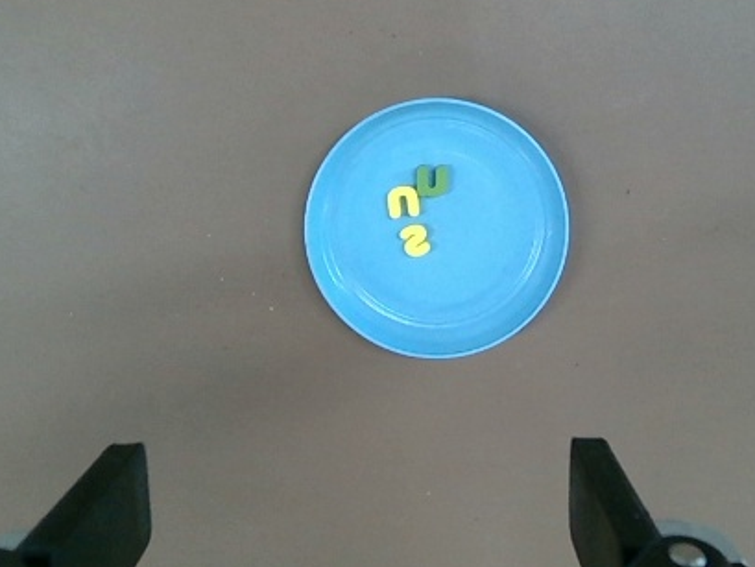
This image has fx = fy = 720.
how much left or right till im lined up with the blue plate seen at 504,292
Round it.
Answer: 3 in to the right
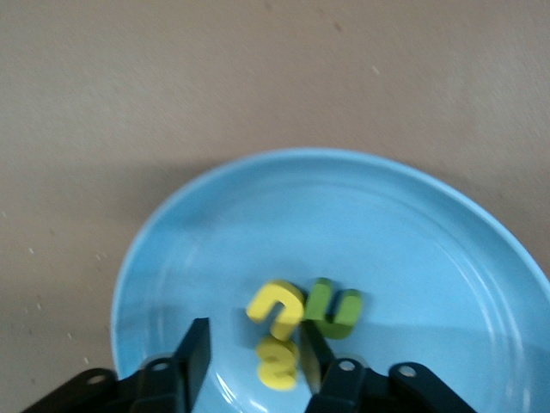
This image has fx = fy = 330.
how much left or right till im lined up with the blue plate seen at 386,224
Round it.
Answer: 2 in to the right
